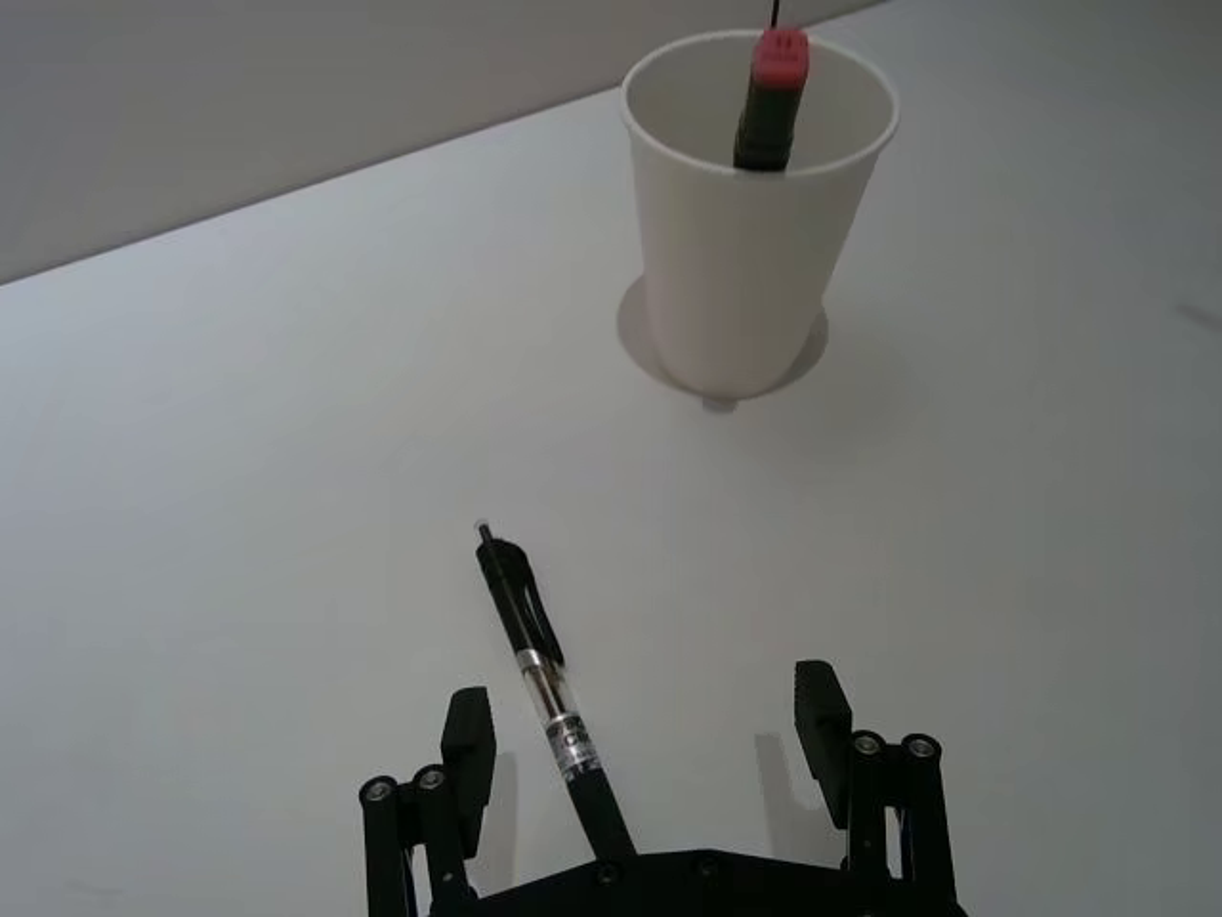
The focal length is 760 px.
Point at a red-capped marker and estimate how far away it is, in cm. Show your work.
Position in the image: (774, 98)
Opposite edges: (748, 94), (797, 104)
Size in pixels = sqrt((797 - 748)^2 + (104 - 94)^2) = 50 px
Physical size ≈ 1.2 cm
Distance = focal length * physical size / size in pixels = 760 * 1.2 / 50 = 18.2 cm
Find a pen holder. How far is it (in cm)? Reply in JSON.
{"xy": [758, 218], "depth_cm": 22.6}
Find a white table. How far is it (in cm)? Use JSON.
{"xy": [231, 423], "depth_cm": 29.3}
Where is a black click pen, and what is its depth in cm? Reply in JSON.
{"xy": [545, 690], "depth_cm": 23.0}
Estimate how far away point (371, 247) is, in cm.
36.4
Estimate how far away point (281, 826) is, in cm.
21.0
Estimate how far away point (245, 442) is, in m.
0.287
